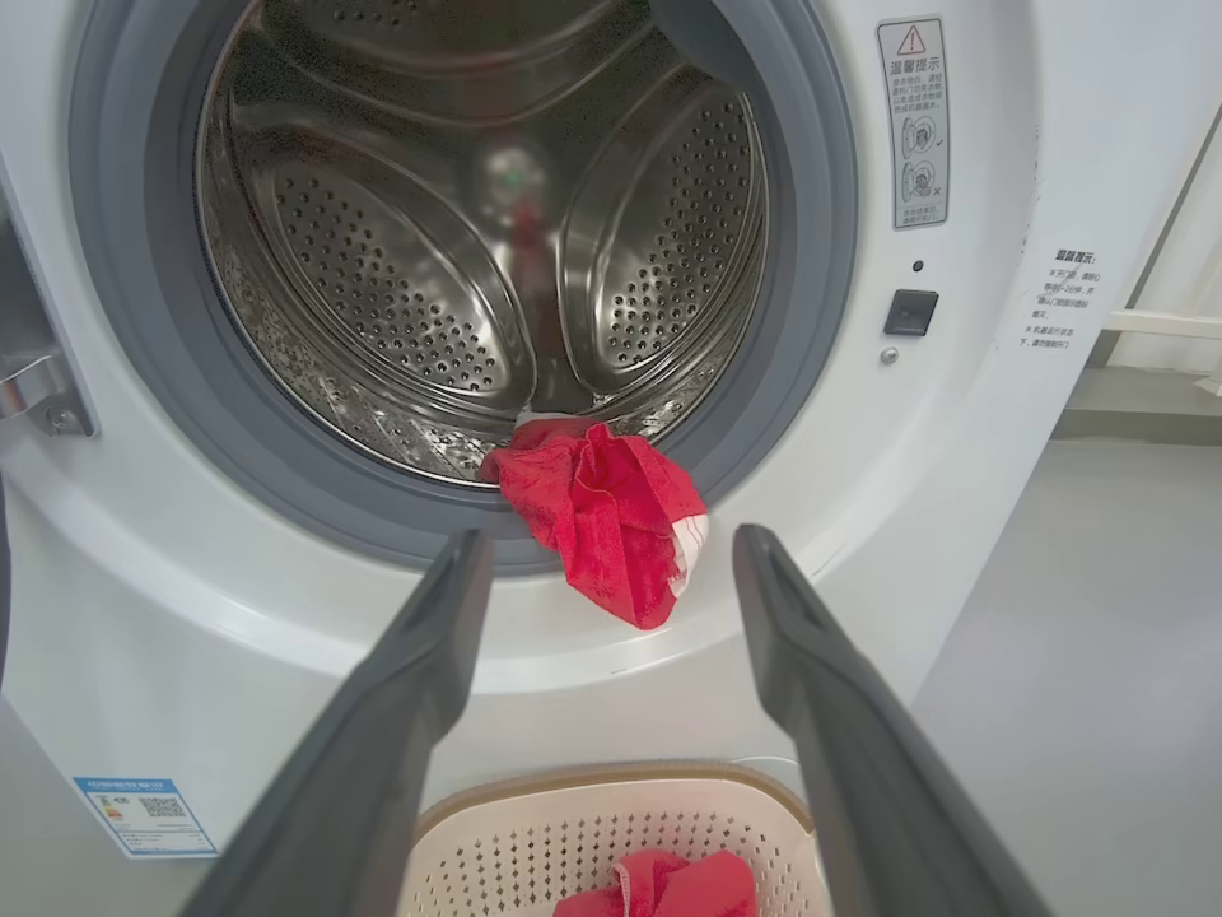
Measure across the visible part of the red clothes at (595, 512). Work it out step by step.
True span: about 7.2 cm
Endpoints: (561, 558), (646, 444)
Apparent span = sqrt((646 - 561)^2 + (558 - 444)^2) = 142 px
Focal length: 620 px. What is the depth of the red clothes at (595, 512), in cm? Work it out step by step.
Distance from the camera = focal length * true span / apparent span = 620 * 7.2 / 142 = 31.4 cm
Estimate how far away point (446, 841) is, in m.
0.391
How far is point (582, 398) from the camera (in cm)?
65.9
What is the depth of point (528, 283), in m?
0.620
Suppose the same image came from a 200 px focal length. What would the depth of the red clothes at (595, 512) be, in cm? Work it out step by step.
Distance from the camera = focal length * true span / apparent span = 200 * 7.2 / 142 = 10.1 cm
